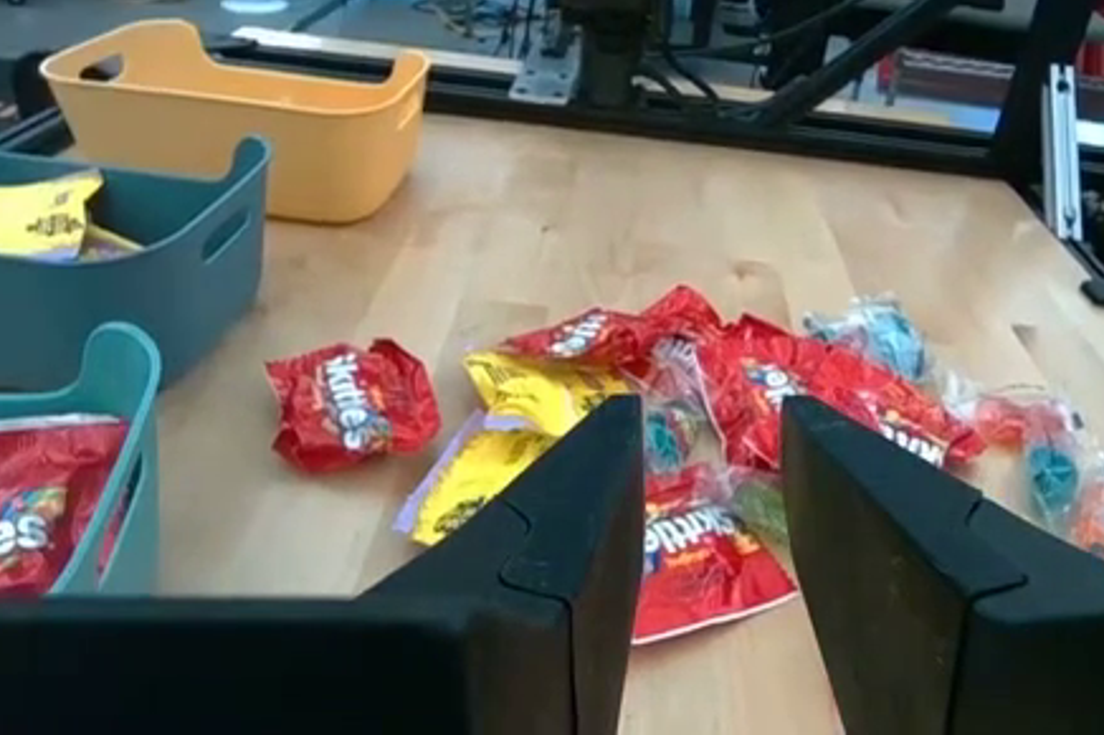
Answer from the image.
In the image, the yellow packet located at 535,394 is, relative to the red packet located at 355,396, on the right.
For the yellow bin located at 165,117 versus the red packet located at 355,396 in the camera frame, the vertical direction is up.
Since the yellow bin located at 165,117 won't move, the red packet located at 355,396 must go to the left in the image to meet it.
